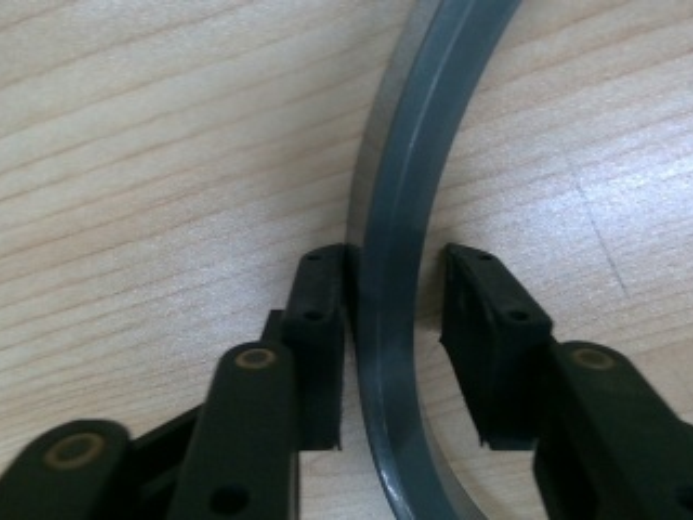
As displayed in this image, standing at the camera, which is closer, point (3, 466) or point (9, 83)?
point (9, 83)

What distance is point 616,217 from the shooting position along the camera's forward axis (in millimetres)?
101

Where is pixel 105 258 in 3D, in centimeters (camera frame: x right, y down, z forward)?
(-5.5, 0.0, 10.6)

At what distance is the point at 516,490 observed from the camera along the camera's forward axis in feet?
0.421

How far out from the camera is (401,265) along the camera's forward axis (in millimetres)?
78

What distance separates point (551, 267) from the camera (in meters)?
0.105

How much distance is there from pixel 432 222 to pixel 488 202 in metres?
0.013

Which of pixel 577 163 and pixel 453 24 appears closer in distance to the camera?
pixel 453 24

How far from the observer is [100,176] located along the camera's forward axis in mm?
99

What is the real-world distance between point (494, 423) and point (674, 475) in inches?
1.08

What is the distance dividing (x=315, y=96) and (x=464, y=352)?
2.23 inches

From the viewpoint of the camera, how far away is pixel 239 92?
93 mm

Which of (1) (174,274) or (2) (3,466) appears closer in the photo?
(1) (174,274)

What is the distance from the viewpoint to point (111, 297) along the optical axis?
0.109 metres

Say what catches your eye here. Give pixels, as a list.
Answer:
- ring (395, 217)

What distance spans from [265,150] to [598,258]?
7.7 cm

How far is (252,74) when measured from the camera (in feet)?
0.301

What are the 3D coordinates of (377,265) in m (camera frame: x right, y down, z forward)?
(0.005, 0.001, 0.077)
